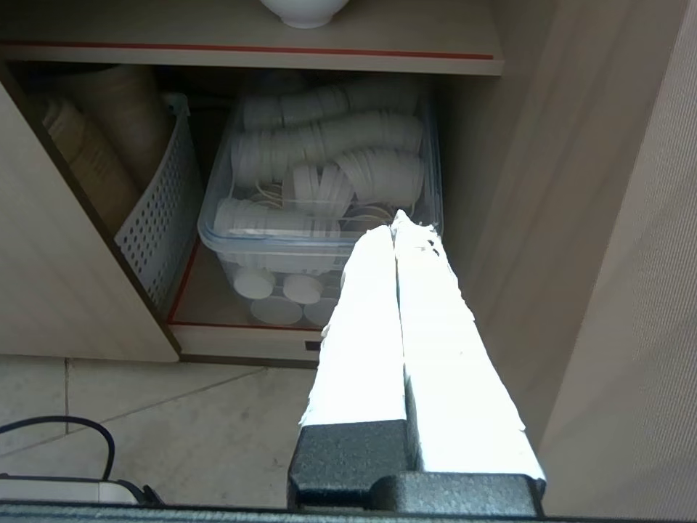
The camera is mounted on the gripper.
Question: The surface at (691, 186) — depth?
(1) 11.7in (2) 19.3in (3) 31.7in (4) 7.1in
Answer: (4)

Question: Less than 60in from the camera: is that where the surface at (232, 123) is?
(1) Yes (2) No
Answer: (1)

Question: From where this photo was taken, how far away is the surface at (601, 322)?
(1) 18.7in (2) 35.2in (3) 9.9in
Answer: (3)

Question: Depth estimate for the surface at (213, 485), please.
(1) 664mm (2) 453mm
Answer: (1)

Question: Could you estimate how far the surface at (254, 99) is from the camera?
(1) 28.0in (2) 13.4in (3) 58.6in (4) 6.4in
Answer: (1)

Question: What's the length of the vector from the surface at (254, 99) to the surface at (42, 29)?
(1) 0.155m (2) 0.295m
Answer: (2)

